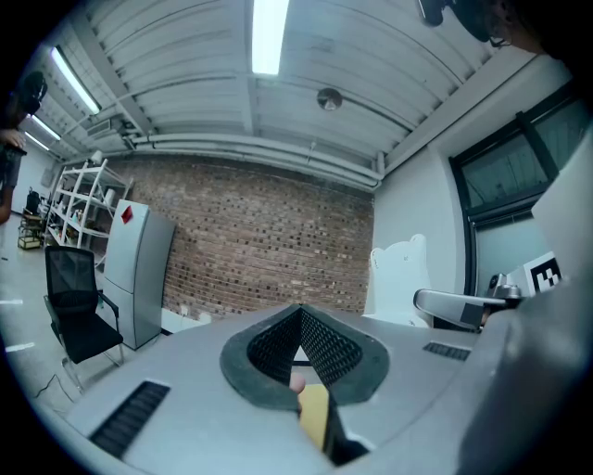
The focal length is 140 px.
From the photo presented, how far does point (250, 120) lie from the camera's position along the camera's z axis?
3.896 ft

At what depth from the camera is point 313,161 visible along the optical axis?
4.910 feet

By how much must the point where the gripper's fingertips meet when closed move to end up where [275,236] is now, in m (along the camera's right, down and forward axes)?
(-0.252, -0.044, 1.479)

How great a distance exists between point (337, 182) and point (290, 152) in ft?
2.59

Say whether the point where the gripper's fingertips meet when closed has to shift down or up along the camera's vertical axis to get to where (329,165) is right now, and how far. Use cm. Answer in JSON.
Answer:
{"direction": "up", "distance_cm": 86.9}

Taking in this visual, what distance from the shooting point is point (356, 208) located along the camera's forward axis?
6.034 ft

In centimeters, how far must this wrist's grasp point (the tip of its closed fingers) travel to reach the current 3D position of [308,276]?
153.5

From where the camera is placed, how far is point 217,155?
5.192 ft

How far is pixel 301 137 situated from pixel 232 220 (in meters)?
1.34

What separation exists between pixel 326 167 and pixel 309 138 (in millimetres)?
471

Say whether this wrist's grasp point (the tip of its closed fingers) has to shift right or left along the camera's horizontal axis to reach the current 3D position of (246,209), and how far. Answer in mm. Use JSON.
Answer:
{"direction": "left", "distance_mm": 608}

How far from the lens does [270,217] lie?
5.292 ft

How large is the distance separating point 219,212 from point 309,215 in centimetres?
108.2

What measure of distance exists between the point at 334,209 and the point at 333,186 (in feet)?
1.07

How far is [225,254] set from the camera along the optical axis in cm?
145.8

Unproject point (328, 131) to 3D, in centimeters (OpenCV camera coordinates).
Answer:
(36.9, -122.0, 139.5)

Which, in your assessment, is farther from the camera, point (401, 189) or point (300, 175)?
point (300, 175)

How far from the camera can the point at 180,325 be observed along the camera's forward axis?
120.4cm

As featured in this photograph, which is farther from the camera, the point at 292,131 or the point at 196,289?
the point at 292,131

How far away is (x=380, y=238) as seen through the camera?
1650 millimetres

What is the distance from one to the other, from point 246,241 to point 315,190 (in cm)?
107.8

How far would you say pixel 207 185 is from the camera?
60.49 inches

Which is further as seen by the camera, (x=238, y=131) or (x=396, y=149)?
(x=238, y=131)

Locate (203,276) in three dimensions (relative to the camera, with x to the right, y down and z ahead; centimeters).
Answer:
(-105.5, 46.0, 137.4)

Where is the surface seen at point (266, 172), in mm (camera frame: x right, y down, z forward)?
(-395, -820, 1698)
